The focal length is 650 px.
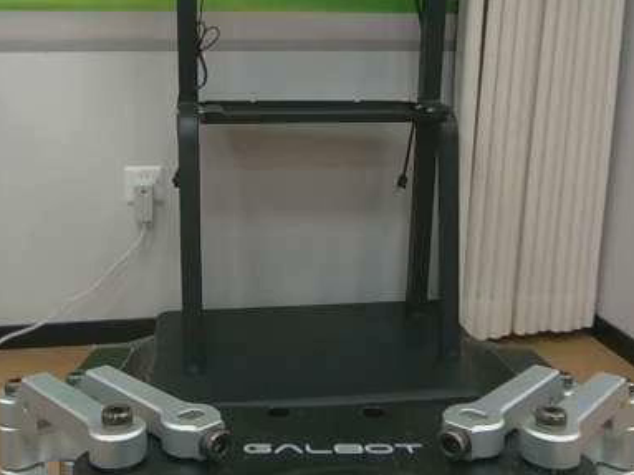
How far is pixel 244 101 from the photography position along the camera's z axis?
4.440ft

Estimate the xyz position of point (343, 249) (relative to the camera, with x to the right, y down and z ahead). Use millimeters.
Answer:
(63, 27, 1614)

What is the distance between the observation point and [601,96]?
1470 millimetres

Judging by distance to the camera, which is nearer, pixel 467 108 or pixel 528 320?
pixel 467 108

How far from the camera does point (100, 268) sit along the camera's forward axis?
1.492 metres

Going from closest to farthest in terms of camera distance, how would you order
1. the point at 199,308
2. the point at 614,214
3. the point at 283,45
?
the point at 199,308 < the point at 283,45 < the point at 614,214

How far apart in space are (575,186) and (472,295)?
1.132 ft

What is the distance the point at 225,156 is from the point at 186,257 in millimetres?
334

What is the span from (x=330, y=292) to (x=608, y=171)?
0.722m

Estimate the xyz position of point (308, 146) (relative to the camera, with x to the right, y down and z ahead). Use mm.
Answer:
(-21, -214, 1513)

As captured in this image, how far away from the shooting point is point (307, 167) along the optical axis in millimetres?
1528

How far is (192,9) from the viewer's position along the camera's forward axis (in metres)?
1.246

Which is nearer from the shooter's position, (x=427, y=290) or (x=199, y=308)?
(x=199, y=308)

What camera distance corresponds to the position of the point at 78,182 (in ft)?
4.664

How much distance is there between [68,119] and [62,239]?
0.275 metres

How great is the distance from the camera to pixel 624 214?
1.528 metres

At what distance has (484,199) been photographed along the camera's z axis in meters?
1.487

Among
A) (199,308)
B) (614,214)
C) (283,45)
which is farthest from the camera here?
(614,214)

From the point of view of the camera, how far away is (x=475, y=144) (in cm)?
145.4

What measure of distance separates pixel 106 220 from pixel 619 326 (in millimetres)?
1231

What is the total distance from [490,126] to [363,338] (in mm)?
545

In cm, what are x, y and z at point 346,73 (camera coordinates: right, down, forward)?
(6.8, -37.9, 148.2)

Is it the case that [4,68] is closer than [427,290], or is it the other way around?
[4,68]
